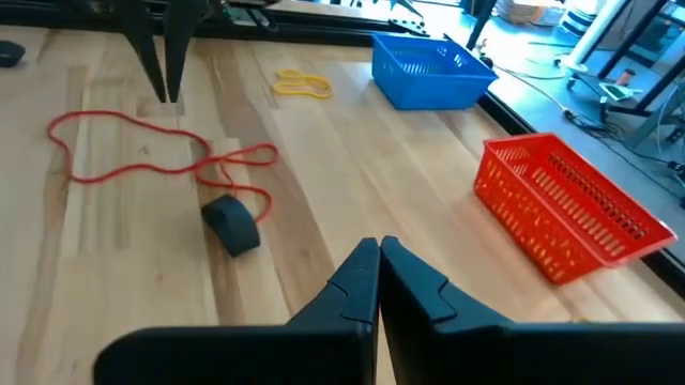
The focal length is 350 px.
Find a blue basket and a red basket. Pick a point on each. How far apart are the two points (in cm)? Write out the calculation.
Blue basket: at (431, 76), depth ≈ 42.1 cm
Red basket: at (550, 178), depth ≈ 38.8 cm
Difference in the image plane ≈ 17.8 cm
Depth difference = 42.1 - 38.8 = 3.3 cm
Distance = sqrt(difference in the image plane^2 + depth difference^2) = sqrt(17.8^2 + 3.3^2) = 18.1 cm
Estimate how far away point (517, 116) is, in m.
0.48
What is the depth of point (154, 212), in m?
0.26
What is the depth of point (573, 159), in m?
0.37
